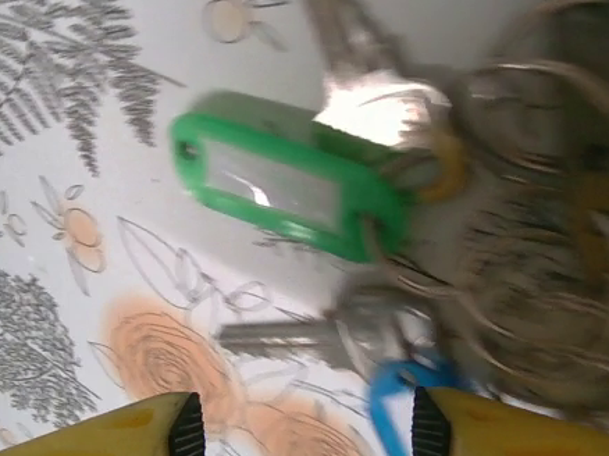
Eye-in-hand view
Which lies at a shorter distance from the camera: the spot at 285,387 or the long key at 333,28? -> That would be the long key at 333,28.
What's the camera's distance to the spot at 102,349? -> I'd say 14.9 cm.
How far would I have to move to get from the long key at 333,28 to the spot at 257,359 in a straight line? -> My estimate is 7.4 cm.
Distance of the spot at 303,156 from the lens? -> Maybe 9.3 cm.
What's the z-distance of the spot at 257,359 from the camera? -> That's 12.4 cm.
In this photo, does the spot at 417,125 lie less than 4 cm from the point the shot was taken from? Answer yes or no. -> No.
